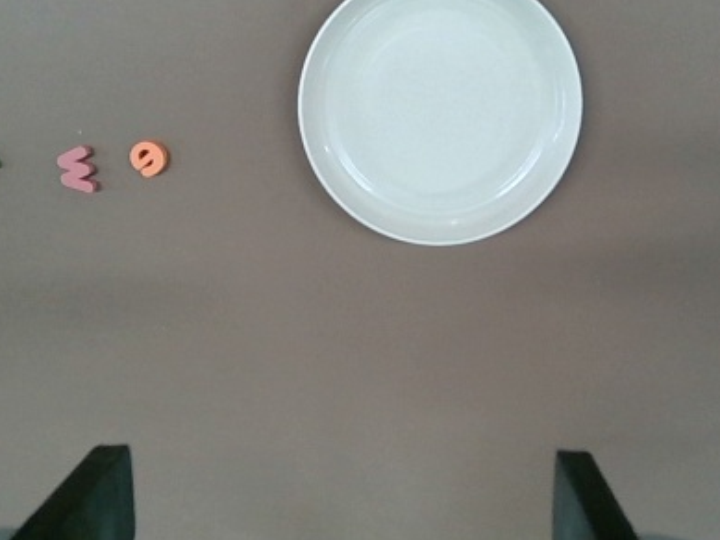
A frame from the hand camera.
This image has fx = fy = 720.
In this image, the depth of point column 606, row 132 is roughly 20.2 inches.
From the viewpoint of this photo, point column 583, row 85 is 19.7 inches away.
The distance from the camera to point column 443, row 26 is 19.3 inches.
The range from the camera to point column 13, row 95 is 21.2 inches.
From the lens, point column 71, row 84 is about 20.9 inches away.
